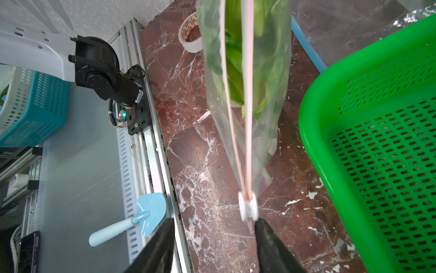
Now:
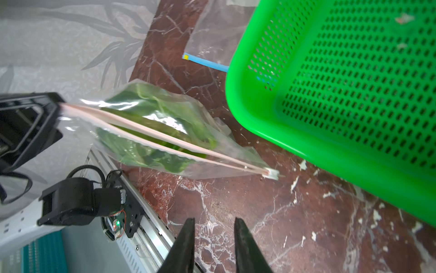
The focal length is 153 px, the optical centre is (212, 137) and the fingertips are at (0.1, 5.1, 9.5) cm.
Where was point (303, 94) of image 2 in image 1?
[364, 141]
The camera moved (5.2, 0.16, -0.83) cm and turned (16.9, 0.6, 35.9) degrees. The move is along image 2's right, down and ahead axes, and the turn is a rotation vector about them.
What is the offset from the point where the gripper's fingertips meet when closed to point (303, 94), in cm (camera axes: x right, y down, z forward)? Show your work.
Same point in image 1: (364, 141)
Lens distortion: small
Without the rotation = (364, 141) rotated by (-16.9, -0.6, -35.9) degrees = (343, 97)
Shift in x = 343 − 303 = 40 px
Pixels from centre = 343 − 212 = 131 px
Depth = (focal length × move right − pixels from centre × move ahead) ÷ shift = (153 × 5.2 − 131 × (-0.83)) ÷ 40 = (795.6 − (-108.73)) ÷ 40 = 904.33 ÷ 40 = 22.6 cm
Right of the camera ≈ 13.3 cm
Down from the camera ≈ -5.9 cm
From the fingertips = (right, down, depth) − fingertips = (13.3, -5.9, 22.6) − (0.1, 5.1, 9.5) = (13.2, -11.0, 13.1) cm
Between the fingers? no
